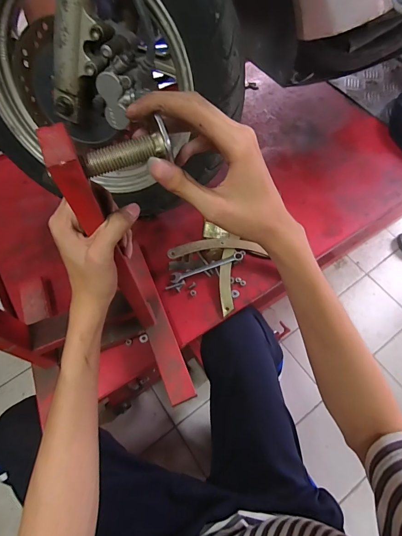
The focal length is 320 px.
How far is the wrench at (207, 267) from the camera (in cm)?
58.9
